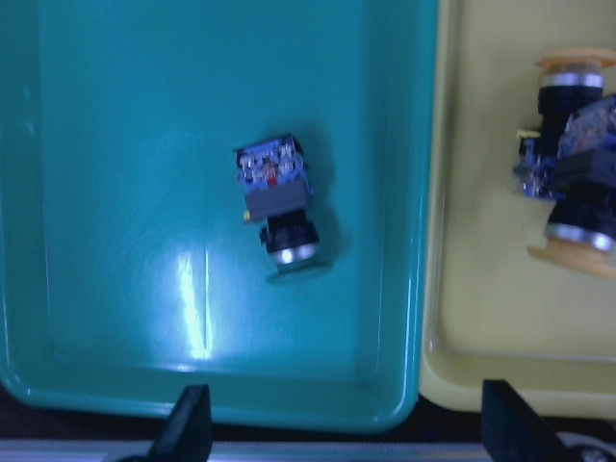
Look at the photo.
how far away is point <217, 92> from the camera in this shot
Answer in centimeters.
25.8 cm.

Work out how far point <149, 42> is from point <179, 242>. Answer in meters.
That's roughly 0.117 m.

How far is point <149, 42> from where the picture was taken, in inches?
Point <149, 42> sits about 10.2 in away.

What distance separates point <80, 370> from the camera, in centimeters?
28.0 cm from the camera.

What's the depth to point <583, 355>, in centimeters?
Roughly 26.4 cm.

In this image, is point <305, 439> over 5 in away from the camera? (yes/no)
yes

